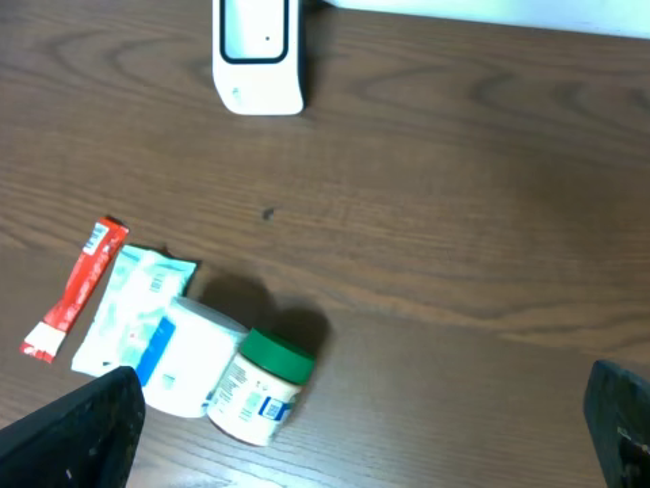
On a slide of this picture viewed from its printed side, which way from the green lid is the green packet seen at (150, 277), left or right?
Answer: left
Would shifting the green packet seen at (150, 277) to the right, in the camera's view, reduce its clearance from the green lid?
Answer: yes
